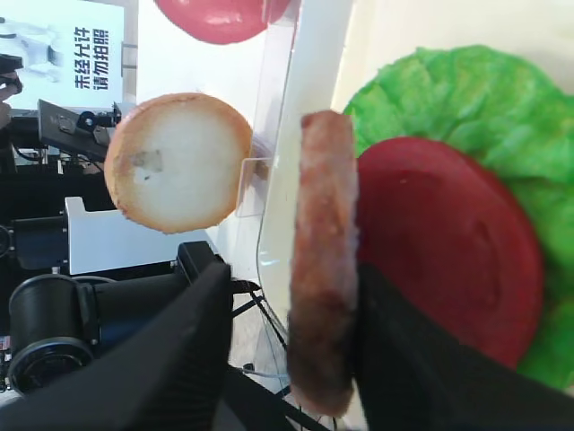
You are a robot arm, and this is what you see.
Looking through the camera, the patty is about 10cm away.
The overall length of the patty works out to 8cm.
